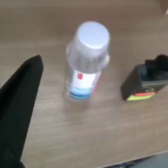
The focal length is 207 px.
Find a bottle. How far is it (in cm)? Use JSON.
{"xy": [86, 62], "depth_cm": 25.1}
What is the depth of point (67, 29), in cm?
47.6
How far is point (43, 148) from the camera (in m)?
0.355
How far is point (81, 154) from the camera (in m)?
0.366
